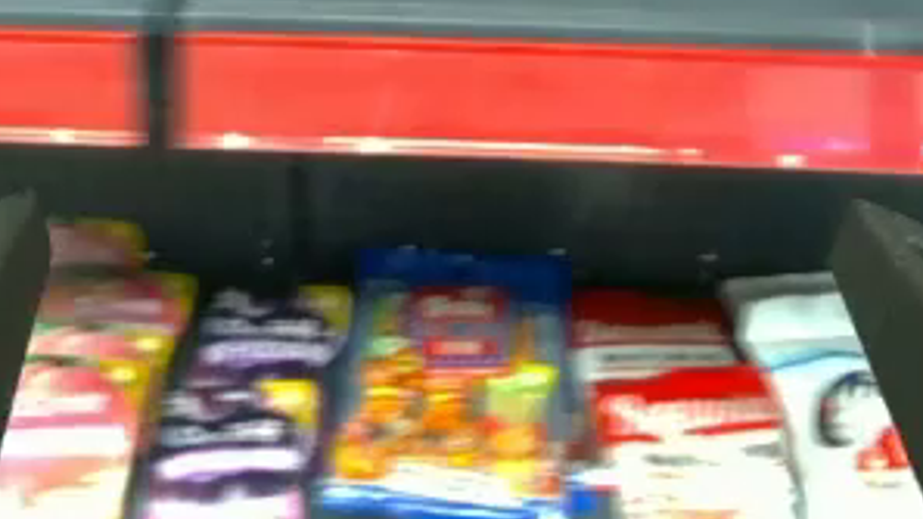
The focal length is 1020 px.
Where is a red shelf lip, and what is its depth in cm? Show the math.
Location: (501, 101)
Endpoints: (773, 167), (777, 52)
Span in pixels = √((777 − 773)² + (167 − 52)²) = 115 px
Physical span ≈ 3.9 cm
Depth = focal length × physical span / span in pixels = 1020 × 3.9 / 115 = 34.6 cm
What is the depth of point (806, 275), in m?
0.795
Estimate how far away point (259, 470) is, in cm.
69.0
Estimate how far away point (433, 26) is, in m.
0.355
